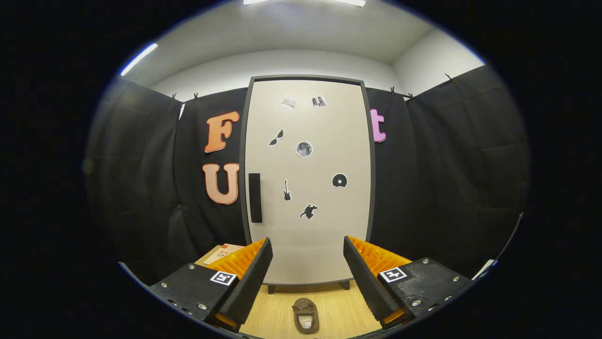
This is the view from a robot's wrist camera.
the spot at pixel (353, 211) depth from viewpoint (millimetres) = 398
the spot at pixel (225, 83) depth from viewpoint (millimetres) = 887
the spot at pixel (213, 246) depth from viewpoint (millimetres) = 845
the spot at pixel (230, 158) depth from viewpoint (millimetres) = 885
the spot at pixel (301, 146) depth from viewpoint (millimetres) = 374
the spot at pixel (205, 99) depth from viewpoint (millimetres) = 864
